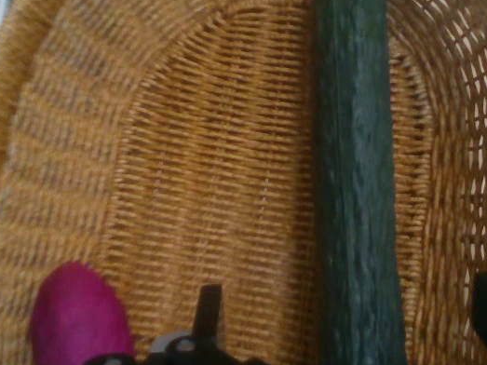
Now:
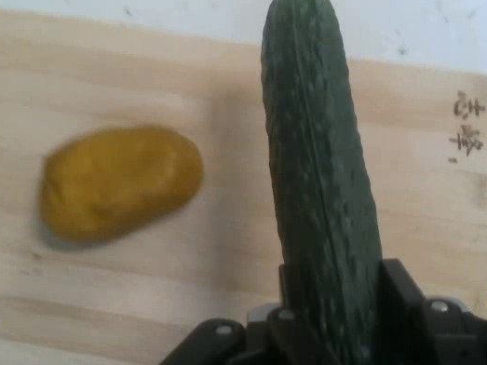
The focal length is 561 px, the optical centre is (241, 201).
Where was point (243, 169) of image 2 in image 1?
out of view
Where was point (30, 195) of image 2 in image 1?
out of view
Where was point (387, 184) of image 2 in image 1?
out of view
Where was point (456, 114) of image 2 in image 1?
out of view
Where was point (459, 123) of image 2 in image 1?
out of view
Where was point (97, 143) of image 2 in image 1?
out of view
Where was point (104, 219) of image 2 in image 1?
out of view
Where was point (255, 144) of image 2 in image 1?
out of view
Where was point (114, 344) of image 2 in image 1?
out of view
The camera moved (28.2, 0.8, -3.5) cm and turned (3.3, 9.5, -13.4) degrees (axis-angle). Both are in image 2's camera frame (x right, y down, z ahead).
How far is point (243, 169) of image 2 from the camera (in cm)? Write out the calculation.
In image 1: out of view, so can't triangulate
Depth: about 34.9 cm
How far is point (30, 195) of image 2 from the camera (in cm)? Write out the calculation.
In image 1: out of view, so can't triangulate
Depth: about 34.3 cm
